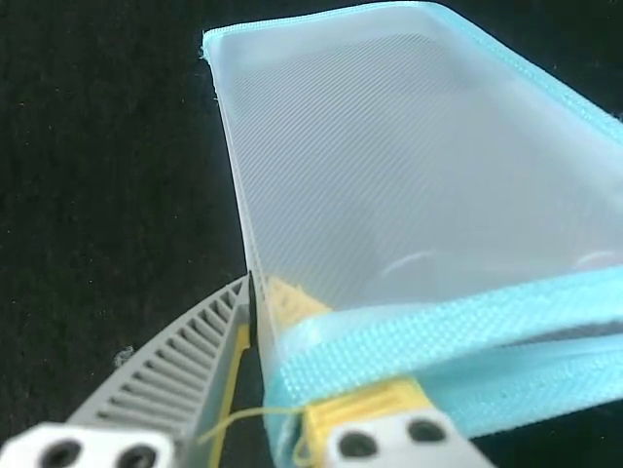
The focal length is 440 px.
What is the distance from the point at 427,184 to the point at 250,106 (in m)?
0.122

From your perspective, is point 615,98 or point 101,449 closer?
point 101,449

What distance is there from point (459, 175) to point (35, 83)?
29.1 centimetres

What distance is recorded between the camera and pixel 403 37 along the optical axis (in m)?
0.295

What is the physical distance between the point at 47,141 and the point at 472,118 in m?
0.276

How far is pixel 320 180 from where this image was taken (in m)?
0.241

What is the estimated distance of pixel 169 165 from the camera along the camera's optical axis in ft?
0.981

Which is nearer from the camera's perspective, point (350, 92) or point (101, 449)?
point (101, 449)

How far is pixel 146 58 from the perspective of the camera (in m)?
0.312

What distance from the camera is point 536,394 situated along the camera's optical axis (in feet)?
0.369

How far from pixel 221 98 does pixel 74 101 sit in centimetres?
10.7

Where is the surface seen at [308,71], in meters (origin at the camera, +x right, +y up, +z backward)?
(-0.002, 0.104, -0.284)

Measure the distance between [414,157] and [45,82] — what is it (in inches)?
10.19

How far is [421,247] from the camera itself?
217 mm

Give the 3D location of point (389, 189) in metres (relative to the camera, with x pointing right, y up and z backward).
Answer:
(0.042, 0.024, -0.234)

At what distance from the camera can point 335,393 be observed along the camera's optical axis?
0.088 meters

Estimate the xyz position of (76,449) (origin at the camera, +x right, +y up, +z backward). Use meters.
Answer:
(-0.039, -0.036, -0.073)

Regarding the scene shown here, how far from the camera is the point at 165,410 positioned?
8.7 centimetres

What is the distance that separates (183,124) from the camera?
0.304m

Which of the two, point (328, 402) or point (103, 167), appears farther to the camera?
point (103, 167)

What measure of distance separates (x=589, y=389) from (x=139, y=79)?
312 mm
